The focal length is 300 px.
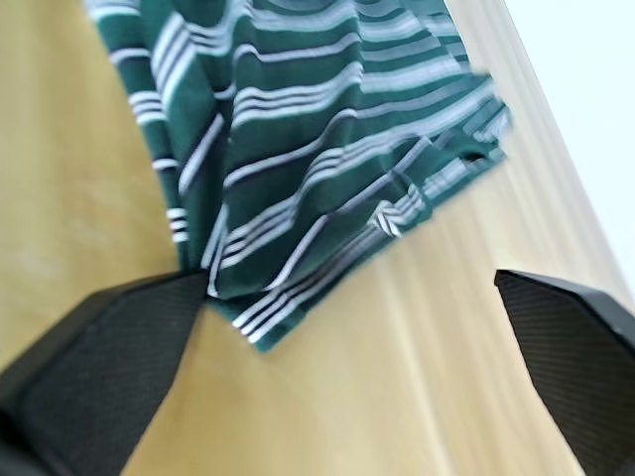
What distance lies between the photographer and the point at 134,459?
0.282 ft

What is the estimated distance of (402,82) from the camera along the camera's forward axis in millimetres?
205

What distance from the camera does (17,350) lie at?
8.0cm

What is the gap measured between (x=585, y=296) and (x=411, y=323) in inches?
3.91

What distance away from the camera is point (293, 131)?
142mm

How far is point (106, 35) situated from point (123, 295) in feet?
0.348

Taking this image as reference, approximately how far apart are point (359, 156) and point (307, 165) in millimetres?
36

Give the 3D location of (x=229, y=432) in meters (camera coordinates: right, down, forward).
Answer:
(-0.030, 0.058, 0.098)

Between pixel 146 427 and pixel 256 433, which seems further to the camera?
pixel 256 433

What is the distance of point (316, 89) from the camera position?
0.513 ft

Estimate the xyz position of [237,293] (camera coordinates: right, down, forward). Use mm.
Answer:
(-31, 15, 110)

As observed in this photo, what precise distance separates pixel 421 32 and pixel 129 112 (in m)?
0.230

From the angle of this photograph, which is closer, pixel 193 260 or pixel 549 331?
pixel 549 331

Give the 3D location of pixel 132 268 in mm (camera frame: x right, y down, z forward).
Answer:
(-61, 5, 97)

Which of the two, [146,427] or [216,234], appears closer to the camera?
[146,427]

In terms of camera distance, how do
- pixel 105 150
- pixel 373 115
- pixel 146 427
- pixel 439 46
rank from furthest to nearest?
pixel 439 46, pixel 373 115, pixel 105 150, pixel 146 427

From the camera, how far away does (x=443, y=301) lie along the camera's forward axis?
179mm

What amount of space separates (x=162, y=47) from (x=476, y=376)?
224 millimetres

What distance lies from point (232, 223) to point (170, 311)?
1.68 inches

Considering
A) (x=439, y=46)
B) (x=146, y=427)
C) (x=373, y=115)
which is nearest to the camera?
(x=146, y=427)

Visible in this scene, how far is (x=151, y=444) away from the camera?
0.088 meters

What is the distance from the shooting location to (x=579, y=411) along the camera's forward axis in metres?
0.065

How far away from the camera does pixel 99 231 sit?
95 millimetres
